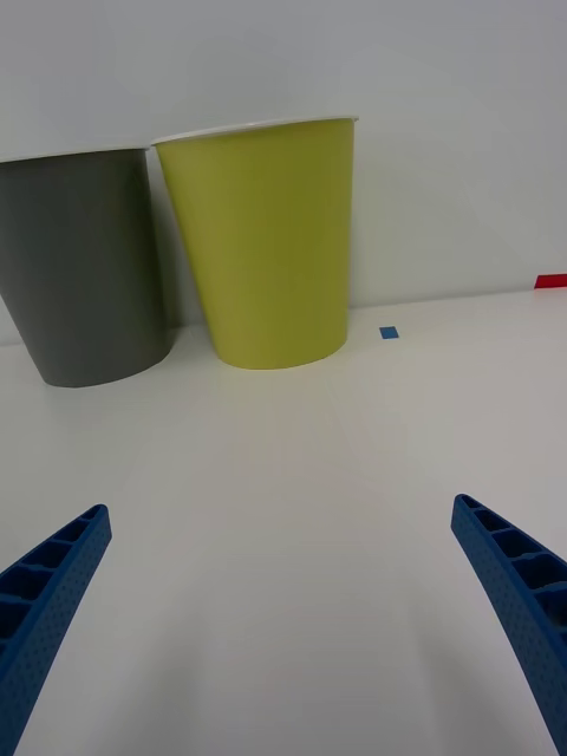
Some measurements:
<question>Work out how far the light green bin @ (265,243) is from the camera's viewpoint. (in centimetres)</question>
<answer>42.5 centimetres, roughly.</answer>
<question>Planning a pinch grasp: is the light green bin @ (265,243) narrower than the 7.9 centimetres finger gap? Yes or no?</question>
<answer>No</answer>
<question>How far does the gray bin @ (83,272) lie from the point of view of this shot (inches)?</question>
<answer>It's roughly 17.7 inches from the lens.</answer>
